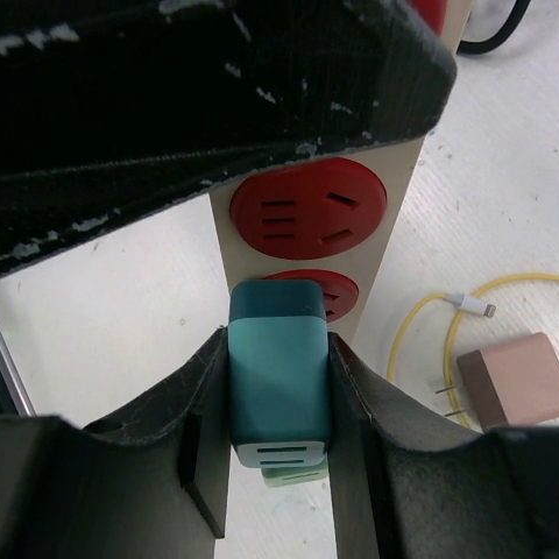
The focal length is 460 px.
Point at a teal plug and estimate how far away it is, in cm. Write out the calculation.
Location: (278, 346)
Endpoints: (277, 279), (281, 467)
Span in the image = √((281 - 277)² + (467 - 279)²) = 188 px
Actual span ≈ 5.1 cm
Depth = focal length × actual span / span in the image = 460 × 5.1 / 188 = 12.5 cm
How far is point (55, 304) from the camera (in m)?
0.356
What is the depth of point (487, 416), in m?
0.226
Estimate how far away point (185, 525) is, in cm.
7.1
